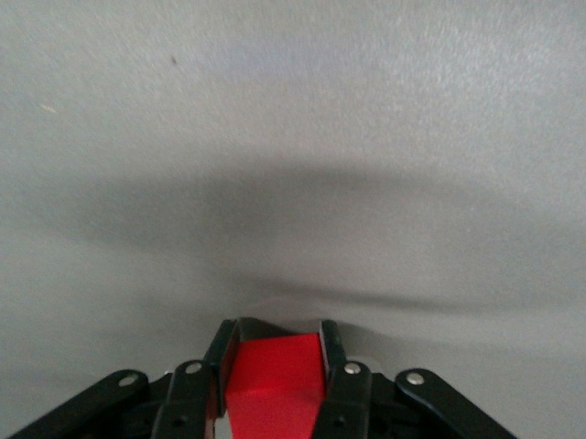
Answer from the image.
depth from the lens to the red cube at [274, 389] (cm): 12.2
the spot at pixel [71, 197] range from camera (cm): 15.7
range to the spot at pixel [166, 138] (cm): 14.7
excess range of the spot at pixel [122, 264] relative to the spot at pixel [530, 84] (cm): 3.2
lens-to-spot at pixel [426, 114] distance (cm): 13.5
